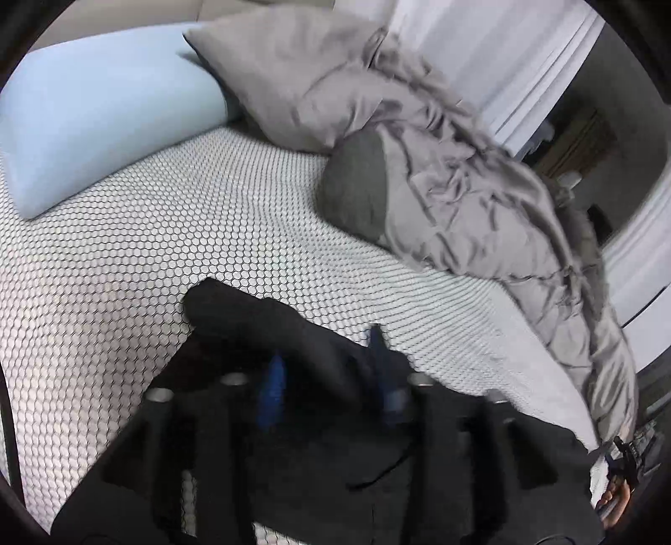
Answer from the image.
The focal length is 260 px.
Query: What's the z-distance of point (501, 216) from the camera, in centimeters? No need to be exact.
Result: Its depth is about 47 cm.
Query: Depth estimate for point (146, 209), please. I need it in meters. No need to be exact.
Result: Roughly 0.24 m.
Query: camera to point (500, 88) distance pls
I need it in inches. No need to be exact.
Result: Estimated at 45 in.
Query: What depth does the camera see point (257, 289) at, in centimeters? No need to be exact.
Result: Estimated at 26 cm.
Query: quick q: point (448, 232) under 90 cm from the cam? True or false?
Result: True
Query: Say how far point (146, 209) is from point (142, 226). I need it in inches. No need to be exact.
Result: Roughly 1 in.
